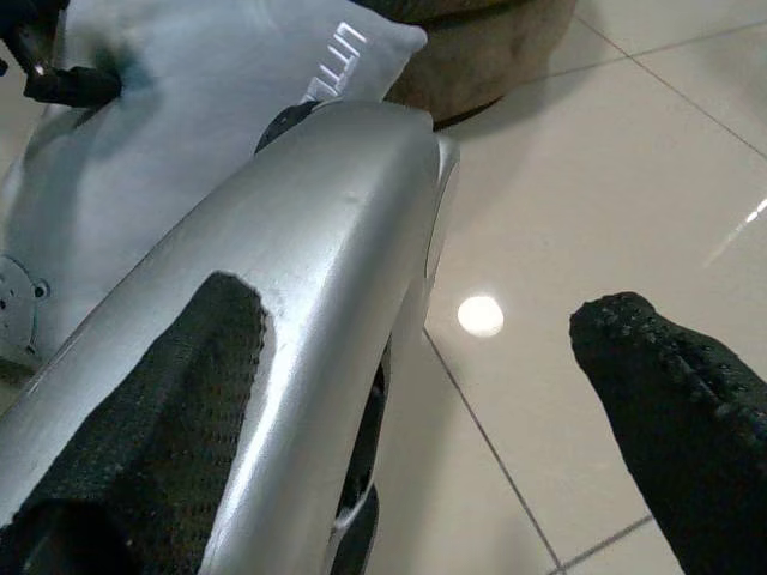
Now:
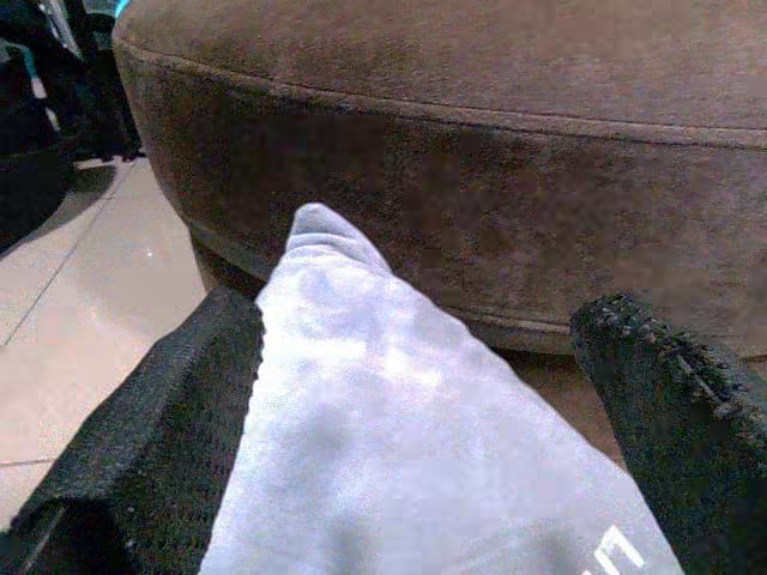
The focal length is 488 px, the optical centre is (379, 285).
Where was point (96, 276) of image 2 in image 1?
out of view
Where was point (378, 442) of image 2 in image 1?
out of view
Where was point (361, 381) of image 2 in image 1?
out of view
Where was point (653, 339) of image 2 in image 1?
on the gripper
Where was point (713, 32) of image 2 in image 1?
out of view
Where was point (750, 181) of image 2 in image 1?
out of view
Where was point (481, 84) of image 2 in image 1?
out of view
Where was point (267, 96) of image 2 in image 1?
out of view
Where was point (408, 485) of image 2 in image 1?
out of view
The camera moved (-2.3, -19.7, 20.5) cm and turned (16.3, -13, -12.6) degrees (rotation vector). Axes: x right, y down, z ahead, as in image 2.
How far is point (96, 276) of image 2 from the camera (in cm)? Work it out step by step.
Match in image 1: out of view, so can't triangulate
Estimated depth ≈ 76.7 cm
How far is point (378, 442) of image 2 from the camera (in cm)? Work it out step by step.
Match in image 1: out of view, so can't triangulate
Estimated depth ≈ 20.4 cm
